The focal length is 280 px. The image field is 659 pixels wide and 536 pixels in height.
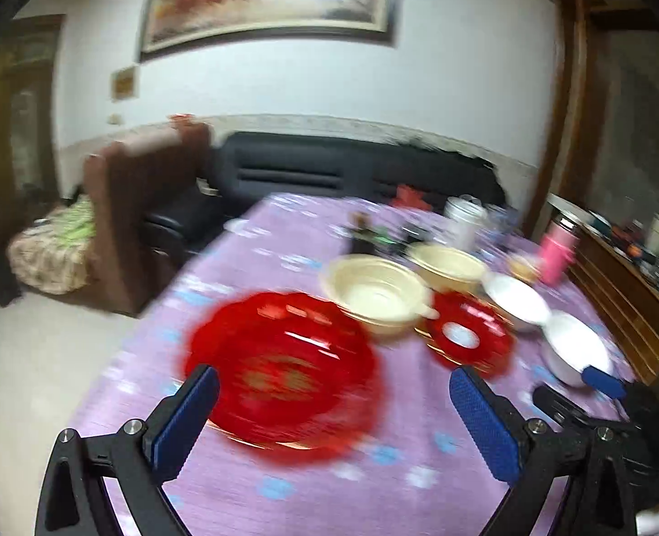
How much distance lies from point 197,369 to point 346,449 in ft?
0.609

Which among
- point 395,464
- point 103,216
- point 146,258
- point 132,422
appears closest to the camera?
point 132,422

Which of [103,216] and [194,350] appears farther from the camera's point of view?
[103,216]

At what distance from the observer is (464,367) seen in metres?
0.097

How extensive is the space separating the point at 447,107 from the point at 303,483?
6.281 ft

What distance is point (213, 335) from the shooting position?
0.273 m

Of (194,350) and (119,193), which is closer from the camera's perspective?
(194,350)

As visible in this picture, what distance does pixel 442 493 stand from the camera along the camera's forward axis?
0.573ft

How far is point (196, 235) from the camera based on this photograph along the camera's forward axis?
4.124 feet

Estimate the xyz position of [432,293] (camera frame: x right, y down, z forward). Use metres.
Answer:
(0.156, 0.037, 0.404)

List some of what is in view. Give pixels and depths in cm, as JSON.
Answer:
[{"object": "white sticker", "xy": [466, 336], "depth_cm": 36.5}, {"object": "brown chair", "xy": [141, 202], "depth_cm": 112.0}]

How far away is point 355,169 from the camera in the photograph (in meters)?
1.487

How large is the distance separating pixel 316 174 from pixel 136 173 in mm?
967

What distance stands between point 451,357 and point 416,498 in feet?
0.642

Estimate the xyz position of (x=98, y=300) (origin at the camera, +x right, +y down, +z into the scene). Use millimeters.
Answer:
(-1345, 160, 1199)

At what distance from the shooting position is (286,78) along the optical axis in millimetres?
1461

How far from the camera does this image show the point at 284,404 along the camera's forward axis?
249mm

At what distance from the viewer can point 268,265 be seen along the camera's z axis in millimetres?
464
